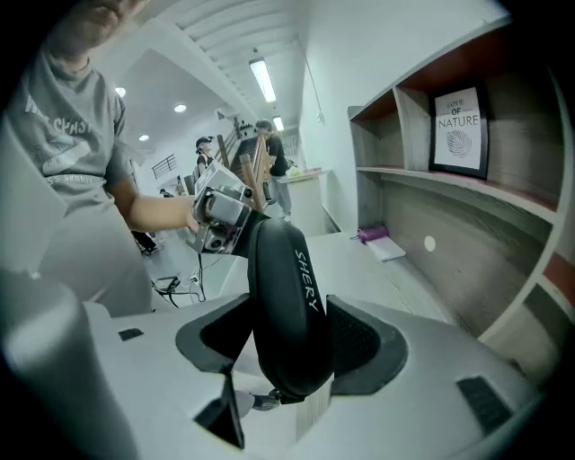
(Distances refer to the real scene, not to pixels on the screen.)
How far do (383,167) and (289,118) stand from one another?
4.740 metres

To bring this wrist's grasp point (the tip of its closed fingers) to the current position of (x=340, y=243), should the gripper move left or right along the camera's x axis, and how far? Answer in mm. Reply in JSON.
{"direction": "right", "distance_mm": 269}

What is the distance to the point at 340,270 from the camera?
1.595ft

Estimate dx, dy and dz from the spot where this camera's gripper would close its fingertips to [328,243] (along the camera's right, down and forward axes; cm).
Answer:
(21.0, 1.7, 56.2)

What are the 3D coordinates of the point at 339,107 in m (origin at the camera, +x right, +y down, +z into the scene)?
(0.366, -0.884, 0.745)

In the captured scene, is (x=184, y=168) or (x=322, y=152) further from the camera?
(x=184, y=168)

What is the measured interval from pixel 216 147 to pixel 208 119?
1.014 metres

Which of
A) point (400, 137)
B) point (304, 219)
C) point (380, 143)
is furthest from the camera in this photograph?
point (304, 219)

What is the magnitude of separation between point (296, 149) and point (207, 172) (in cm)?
498.2

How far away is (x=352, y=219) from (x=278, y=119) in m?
3.512

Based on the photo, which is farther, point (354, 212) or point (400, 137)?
point (354, 212)

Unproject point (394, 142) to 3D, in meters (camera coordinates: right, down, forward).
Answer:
(0.397, -0.327, 0.376)

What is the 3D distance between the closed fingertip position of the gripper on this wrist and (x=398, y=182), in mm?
586

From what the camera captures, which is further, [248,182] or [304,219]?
[248,182]

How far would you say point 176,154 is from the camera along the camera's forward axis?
223.1cm

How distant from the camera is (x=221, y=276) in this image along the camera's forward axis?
1479 mm

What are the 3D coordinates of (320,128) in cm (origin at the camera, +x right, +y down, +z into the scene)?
(39.0, -123.2, 140.7)

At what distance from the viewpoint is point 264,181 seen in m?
3.694

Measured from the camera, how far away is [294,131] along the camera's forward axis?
13.349ft

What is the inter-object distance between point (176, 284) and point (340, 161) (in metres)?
1.325

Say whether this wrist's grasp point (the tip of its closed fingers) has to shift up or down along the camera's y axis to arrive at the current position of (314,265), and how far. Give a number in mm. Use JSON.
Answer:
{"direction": "down", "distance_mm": 94}

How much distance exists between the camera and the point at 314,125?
1.628 m

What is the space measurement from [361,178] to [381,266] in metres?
0.379

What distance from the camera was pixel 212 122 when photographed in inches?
135.37

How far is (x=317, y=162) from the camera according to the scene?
6.925 feet

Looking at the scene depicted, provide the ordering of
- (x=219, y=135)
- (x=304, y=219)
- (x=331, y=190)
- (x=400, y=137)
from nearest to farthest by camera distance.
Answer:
(x=400, y=137)
(x=304, y=219)
(x=331, y=190)
(x=219, y=135)

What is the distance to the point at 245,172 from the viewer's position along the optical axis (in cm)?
239.4
